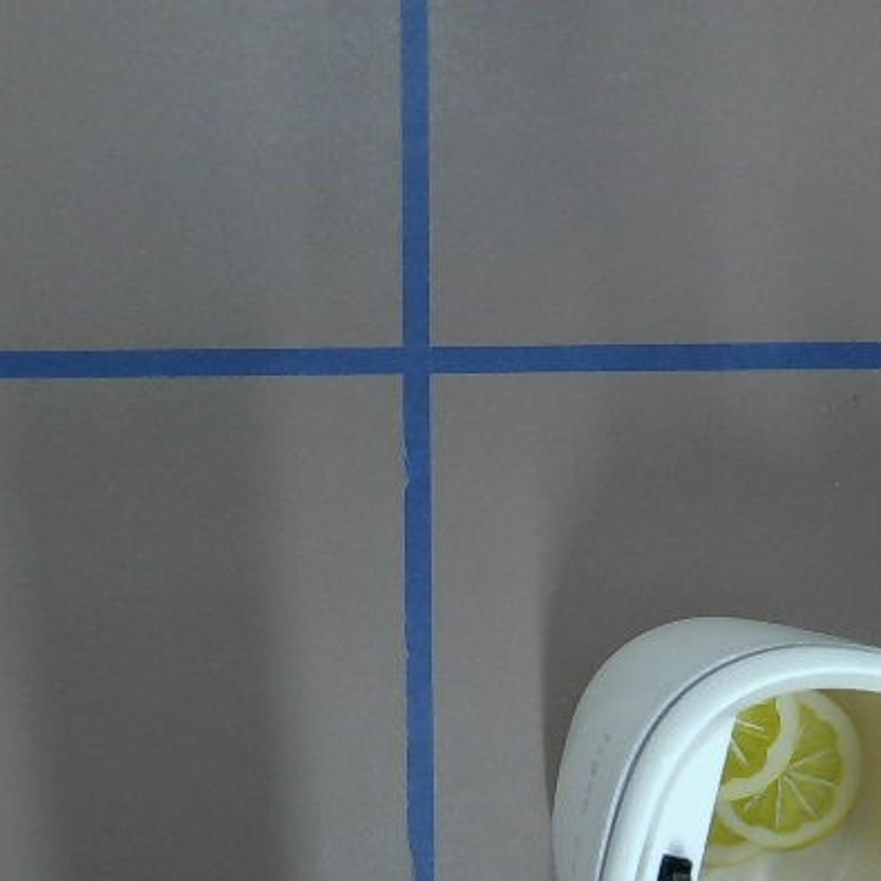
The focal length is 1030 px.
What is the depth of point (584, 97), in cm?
38.2
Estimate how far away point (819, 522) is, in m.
0.388
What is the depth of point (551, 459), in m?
0.385
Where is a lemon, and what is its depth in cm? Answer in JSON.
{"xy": [810, 794], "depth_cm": 37.5}
